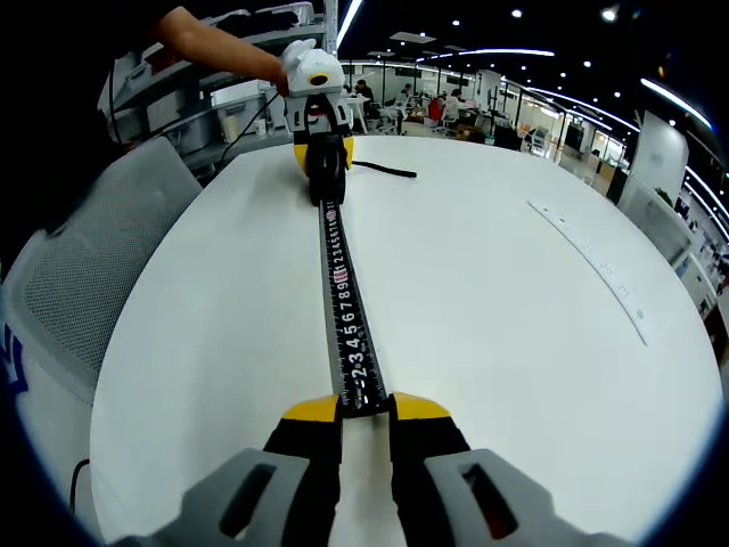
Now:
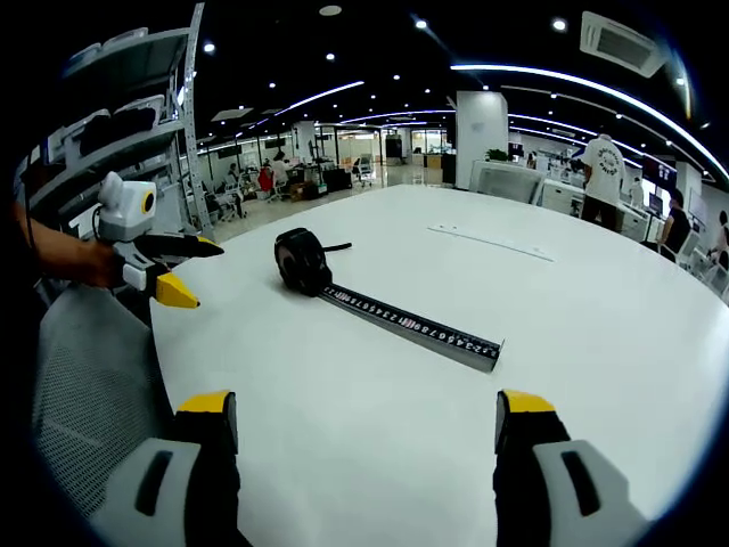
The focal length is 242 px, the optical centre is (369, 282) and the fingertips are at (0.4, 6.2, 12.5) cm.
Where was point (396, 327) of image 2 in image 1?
[327, 271]
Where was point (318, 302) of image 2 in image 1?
[312, 212]
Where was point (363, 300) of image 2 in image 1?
[338, 228]
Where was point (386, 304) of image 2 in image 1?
[346, 245]
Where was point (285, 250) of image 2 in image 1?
[308, 144]
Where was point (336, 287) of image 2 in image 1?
[336, 205]
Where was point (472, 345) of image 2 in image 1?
[354, 347]
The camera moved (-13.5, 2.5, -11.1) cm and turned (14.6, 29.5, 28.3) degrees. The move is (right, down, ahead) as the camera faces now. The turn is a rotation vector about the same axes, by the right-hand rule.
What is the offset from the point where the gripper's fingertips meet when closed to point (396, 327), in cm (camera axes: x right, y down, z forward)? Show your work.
In image 1: (327, 271)
Lens distortion: small
Without the rotation = (327, 271) rotated by (-14.6, -29.5, -28.3) degrees = (189, 404)
Disparity in x = 189 - 396 = -207 px
Pixels from centre = 189 - 369 = -180 px
Depth = (focal length · move right - pixels from centre · move ahead) / disparity = (242 · (-13.5) - (-180) · (-11.1)) / (-207) = (-3267 - 1998) / (-207) = -5265 / (-207) = 25.4 cm
Right of the camera ≈ 3.0 cm
Down from the camera ≈ 4.8 cm
From the fingertips = (right, down, depth) - fingertips = (3.0, 4.8, 25.4) - (0.4, 6.2, 12.5) = (2.6, -1.4, 12.9) cm
If I closed now, would that point be between the fingertips? no
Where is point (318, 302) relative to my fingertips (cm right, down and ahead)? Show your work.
In image 1: (312, 212)
Lens distortion: small
Without the rotation = (312, 212) rotated by (-14.6, -29.5, -28.3) degrees = (133, 345)
Disparity in x = 133 - 318 = -185 px
Pixels from centre = 133 - 369 = -236 px
Depth = (focal length · move right - pixels from centre · move ahead) / disparity = (242 · (-13.5) - (-236) · (-11.1)) / (-185) = (-3267 - 2619.6) / (-185) = -5886.6 / (-185) = 31.8 cm
Right of the camera = (x - centre x) · depth / focal length = (318 - 369) · 31.8 / 242 = -6.7 cm
Down from the camera = (y - centre y) · depth / focal length = (302 - 282) · 31.8 / 242 = 2.6 cm
From the fingertips = (right, down, depth) - fingertips = (-6.7, 2.6, 31.8) - (0.4, 6.2, 12.5) = (-7.1, -3.6, 19.3) cm
If I closed now, would that point be between the fingertips? no
